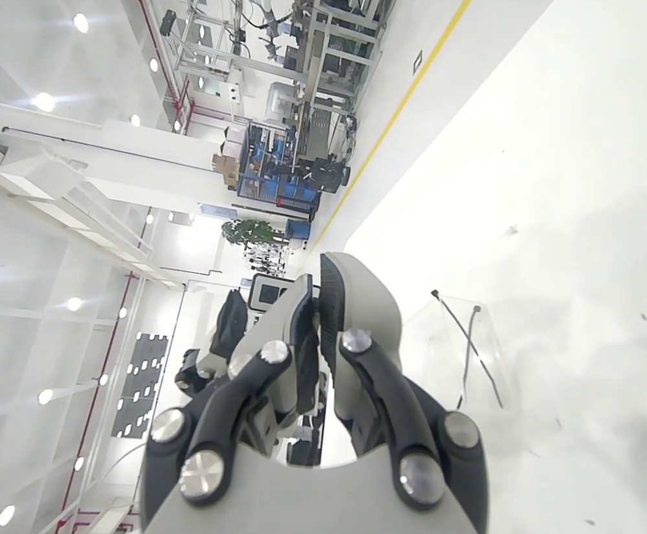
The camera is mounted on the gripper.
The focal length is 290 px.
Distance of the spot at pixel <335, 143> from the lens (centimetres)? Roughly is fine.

The spot at pixel <335, 143> sits about 478 centimetres away.

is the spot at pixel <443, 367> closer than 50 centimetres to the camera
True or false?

true

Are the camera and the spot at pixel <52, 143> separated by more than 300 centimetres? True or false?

true

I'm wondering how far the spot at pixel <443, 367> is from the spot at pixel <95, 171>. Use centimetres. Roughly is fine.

Around 700 centimetres.

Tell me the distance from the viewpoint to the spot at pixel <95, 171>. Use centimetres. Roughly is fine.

Close to 536 centimetres.

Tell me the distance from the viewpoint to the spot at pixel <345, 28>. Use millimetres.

That's 3419 millimetres.

